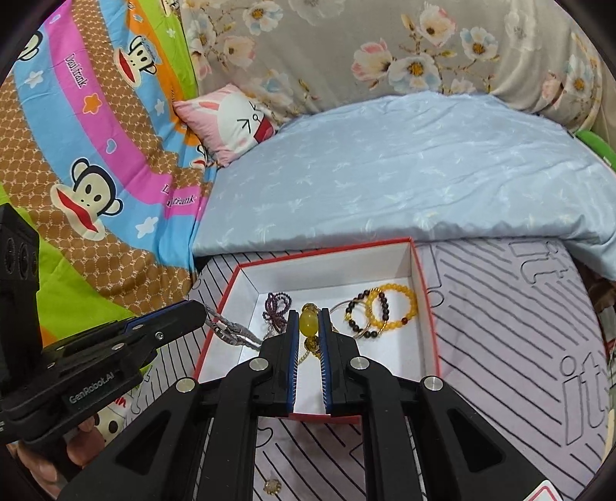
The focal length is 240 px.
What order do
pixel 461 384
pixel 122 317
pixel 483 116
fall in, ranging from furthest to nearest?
pixel 483 116, pixel 122 317, pixel 461 384

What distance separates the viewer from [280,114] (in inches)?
37.90

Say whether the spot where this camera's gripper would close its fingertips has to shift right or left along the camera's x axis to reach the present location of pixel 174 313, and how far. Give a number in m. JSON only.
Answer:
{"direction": "left", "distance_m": 0.083}

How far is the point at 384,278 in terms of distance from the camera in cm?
29.8

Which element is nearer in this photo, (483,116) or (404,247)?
(404,247)

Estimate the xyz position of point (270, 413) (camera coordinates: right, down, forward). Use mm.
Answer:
(-13, 49, 64)

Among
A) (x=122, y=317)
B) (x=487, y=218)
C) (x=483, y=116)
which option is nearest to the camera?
(x=487, y=218)

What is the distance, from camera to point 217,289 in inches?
15.57

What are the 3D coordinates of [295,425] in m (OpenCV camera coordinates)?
(-0.014, 0.171, 0.203)

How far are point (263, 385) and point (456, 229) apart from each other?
317 mm

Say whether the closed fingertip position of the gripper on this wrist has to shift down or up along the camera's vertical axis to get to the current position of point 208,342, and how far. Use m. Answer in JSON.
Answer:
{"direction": "down", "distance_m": 0.057}

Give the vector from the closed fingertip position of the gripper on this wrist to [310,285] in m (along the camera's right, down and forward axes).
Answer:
(0.001, -0.001, 0.196)

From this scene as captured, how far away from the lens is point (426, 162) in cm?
41.4

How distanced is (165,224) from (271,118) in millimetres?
746

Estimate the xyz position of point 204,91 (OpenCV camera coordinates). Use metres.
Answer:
(-0.460, -0.733, 0.777)

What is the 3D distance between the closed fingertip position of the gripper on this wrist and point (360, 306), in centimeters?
16.7

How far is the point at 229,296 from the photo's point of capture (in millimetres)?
291

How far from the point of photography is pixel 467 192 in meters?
0.31

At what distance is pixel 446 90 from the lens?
69.0 cm

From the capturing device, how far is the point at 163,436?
1.66 inches

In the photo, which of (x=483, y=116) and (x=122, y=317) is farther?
(x=483, y=116)

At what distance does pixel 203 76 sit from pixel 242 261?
0.92m

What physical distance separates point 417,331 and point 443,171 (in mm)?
310

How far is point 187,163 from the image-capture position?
68.0 cm

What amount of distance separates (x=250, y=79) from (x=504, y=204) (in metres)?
1.07

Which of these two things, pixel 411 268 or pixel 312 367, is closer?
pixel 312 367

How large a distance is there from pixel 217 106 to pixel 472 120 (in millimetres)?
911
